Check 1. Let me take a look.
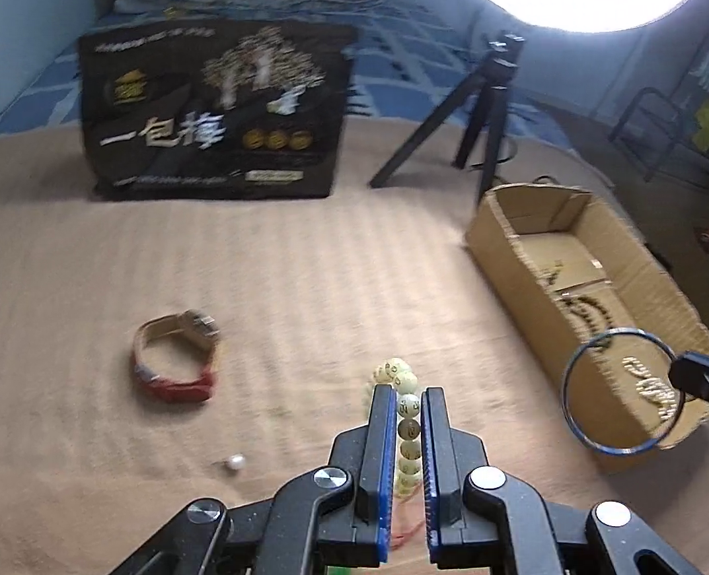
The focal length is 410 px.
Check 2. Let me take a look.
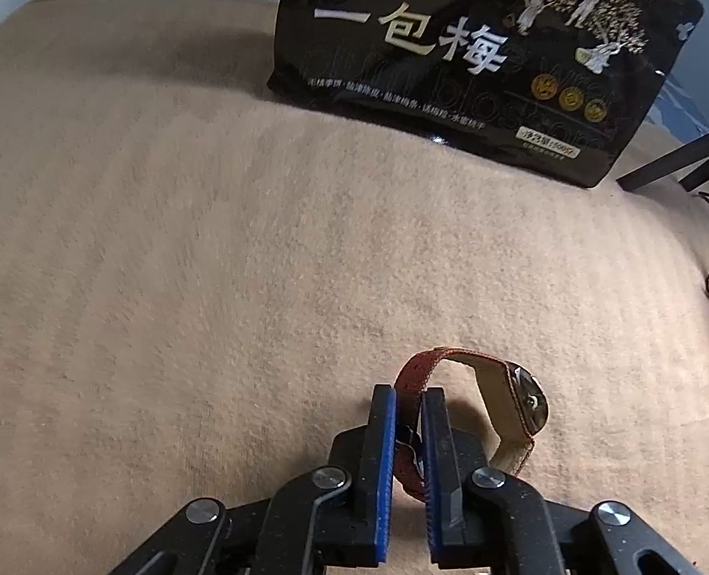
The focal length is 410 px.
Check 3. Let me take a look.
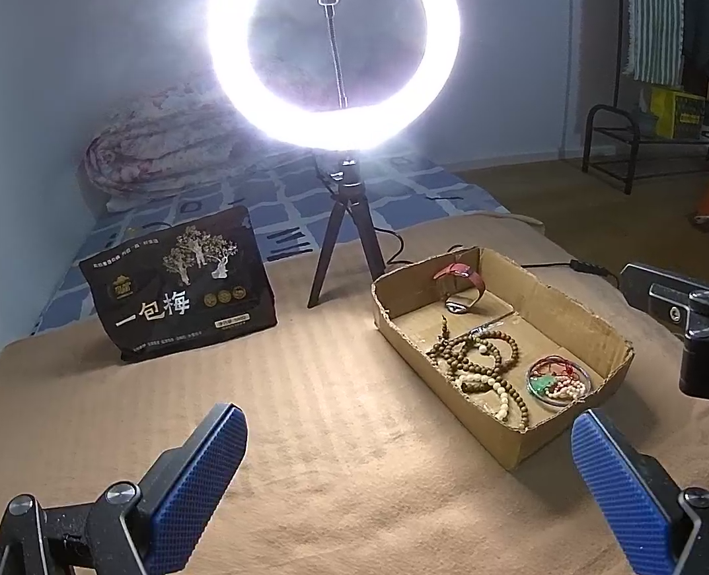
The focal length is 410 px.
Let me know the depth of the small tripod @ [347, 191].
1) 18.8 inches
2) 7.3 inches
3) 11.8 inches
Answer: 1
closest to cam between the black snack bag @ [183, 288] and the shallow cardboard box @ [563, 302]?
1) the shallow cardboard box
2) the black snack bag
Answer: 1
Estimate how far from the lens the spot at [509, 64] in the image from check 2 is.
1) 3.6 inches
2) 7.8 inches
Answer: 2
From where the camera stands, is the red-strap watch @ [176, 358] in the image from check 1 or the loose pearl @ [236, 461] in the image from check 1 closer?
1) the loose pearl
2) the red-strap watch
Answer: 1
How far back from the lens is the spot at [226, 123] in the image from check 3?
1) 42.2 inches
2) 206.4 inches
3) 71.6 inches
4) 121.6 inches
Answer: 1
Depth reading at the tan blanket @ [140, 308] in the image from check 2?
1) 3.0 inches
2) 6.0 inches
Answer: 2
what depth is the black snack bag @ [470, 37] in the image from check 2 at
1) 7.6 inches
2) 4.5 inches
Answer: 1
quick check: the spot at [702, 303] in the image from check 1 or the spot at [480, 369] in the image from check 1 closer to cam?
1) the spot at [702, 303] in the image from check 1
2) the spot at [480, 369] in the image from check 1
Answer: 2
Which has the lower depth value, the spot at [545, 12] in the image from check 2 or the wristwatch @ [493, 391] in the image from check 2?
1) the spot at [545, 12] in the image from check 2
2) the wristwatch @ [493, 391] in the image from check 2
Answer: 2
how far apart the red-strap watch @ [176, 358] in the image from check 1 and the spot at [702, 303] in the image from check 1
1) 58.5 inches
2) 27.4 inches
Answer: 1
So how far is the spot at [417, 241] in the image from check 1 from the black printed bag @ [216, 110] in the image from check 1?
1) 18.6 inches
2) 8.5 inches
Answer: 2
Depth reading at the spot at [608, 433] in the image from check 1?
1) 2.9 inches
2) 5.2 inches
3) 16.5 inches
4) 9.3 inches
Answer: 4
